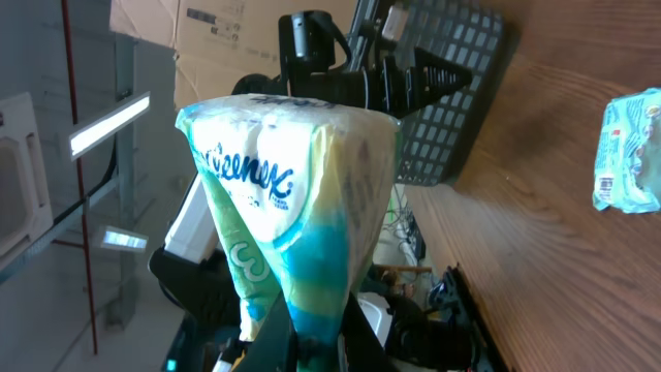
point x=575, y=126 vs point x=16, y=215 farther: Point x=16, y=215
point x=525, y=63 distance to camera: 56.2 centimetres
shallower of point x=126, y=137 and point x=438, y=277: Point x=438, y=277
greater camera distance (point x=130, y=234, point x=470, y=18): Point x=130, y=234
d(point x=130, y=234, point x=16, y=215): 167.3 centimetres
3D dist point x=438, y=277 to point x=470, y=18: 48.3 centimetres
